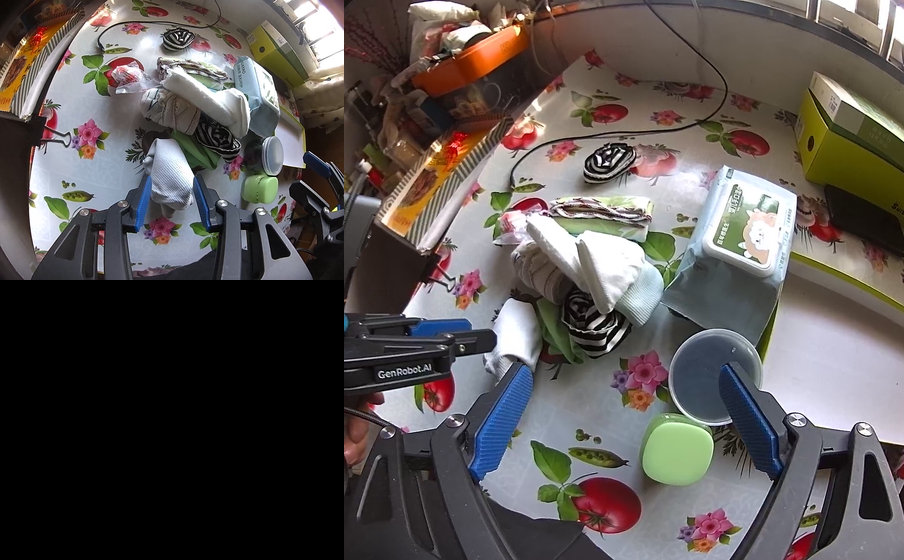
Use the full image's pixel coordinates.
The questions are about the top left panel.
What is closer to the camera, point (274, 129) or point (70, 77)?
point (70, 77)

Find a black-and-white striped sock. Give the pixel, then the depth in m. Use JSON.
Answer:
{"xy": [219, 140], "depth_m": 0.169}

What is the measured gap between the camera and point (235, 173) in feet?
0.723

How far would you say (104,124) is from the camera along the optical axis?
0.560ft

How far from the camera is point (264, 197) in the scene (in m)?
0.165

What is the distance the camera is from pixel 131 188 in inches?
6.78

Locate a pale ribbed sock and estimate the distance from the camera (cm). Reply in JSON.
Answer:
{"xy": [170, 174], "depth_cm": 14.2}

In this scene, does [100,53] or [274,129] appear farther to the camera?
[274,129]

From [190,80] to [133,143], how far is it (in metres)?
0.112

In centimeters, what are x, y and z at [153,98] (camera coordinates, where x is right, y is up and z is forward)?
(-2.2, 5.7, 15.5)

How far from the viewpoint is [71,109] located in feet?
0.515

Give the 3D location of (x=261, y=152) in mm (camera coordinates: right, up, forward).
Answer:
(152, -13, 185)

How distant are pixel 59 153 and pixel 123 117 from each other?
117mm

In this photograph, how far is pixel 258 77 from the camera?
18.9 centimetres

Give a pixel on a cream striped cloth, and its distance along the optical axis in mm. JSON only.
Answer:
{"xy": [170, 109], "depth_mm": 154}

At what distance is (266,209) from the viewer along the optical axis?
241mm

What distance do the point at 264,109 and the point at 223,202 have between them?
202 mm

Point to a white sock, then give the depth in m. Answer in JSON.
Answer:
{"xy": [206, 101], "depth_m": 0.143}

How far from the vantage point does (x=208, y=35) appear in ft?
0.838

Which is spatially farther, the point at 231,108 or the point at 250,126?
the point at 250,126

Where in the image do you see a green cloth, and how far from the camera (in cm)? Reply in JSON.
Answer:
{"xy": [193, 150], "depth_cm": 17.8}

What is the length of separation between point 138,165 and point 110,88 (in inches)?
4.93
